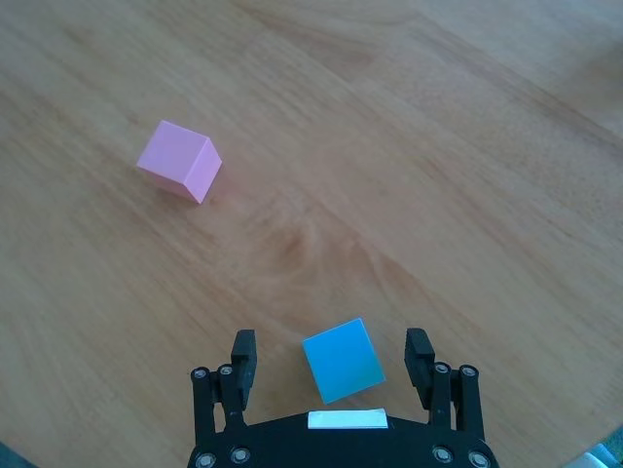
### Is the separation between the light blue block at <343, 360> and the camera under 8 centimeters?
Nope

